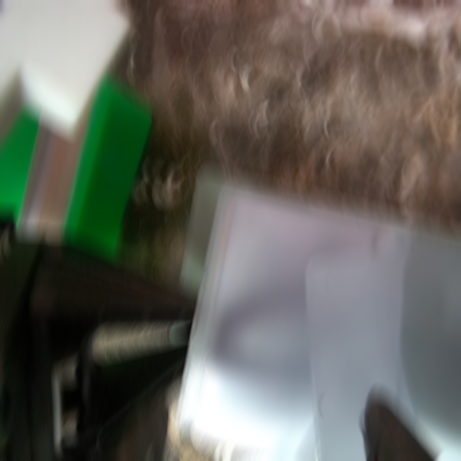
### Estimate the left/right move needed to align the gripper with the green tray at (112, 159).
Left 0.077 metres.

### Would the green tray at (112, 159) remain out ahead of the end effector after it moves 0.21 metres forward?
No.

